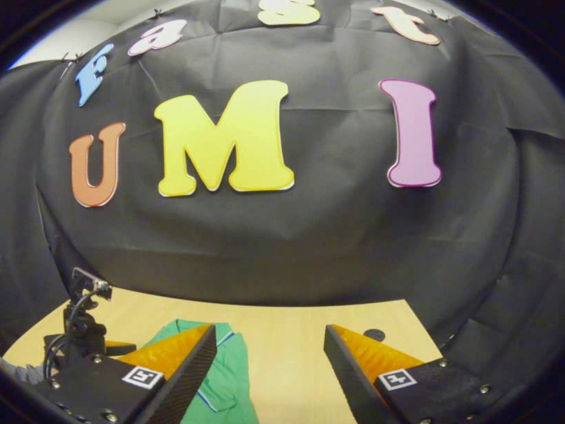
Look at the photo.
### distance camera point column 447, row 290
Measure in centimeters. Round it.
~53 cm

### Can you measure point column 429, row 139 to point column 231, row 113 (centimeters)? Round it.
~50 cm

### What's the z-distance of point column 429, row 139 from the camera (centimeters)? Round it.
~45 cm

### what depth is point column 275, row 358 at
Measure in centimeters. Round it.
~37 cm

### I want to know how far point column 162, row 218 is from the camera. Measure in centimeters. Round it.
~54 cm

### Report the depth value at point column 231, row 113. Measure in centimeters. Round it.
~50 cm

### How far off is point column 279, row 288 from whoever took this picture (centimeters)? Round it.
~56 cm

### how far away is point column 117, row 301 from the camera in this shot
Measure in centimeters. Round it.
~52 cm

